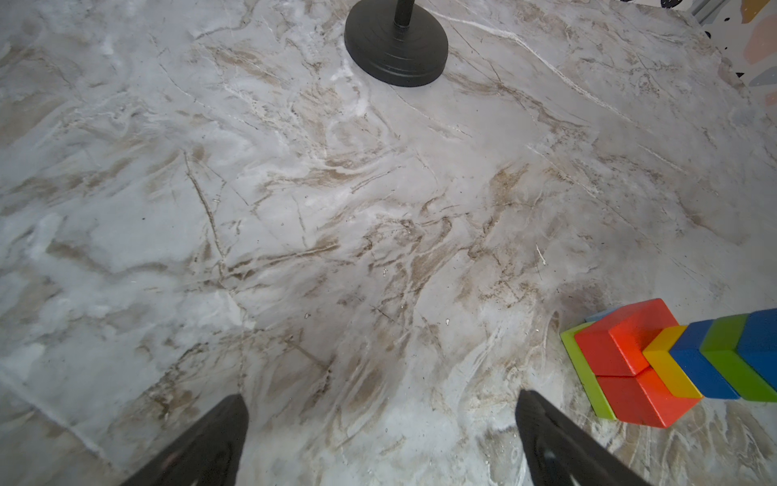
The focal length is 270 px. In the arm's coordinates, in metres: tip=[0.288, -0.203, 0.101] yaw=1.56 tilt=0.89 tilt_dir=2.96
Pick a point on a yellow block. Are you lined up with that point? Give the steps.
Yellow block: at (681, 387)
Where the gripper would land if lowered straight down: (352, 399)
Error right in the image ≈ 0.195 m
Error up in the image ≈ 0.005 m
Image right, in the arm's axes = (cos(yaw), sin(yaw)) = (cos(1.56), sin(1.56)) = (0.011, 1.000)
Image up, in the arm's axes = (-sin(yaw), cos(yaw)) = (-1.000, 0.011)
Move = error right × image right + error up × image up = 0.195 × (0.011, 1.000) + 0.005 × (-1.000, 0.011) = (-0.003, 0.195) m
New position = tip + move = (0.288, -0.203) + (-0.003, 0.195) = (0.285, -0.008) m
Distance to move = √((-0.003)² + 0.195²) = 0.195 m
Lined up (within 0.02 m)? 0.195 ≥ 0.02, so no
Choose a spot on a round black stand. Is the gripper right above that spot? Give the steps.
Round black stand: at (395, 47)
Where the gripper would land if lowered straight down: (352, 399)
Error right in the image ≈ 0.030 m
Error up in the image ≈ 0.301 m
Image right, in the arm's axes = (cos(yaw), sin(yaw)) = (cos(1.56), sin(1.56)) = (0.011, 1.000)
Image up, in the arm's axes = (-sin(yaw), cos(yaw)) = (-1.000, 0.011)
Move = error right × image right + error up × image up = 0.030 × (0.011, 1.000) + 0.301 × (-1.000, 0.011) = (-0.301, 0.033) m
New position = tip + move = (0.288, -0.203) + (-0.301, 0.033) = (-0.013, -0.170) m
Distance to move = √((-0.301)² + 0.033²) = 0.303 m
Lined up (within 0.02 m)? 0.303 ≥ 0.02, so no
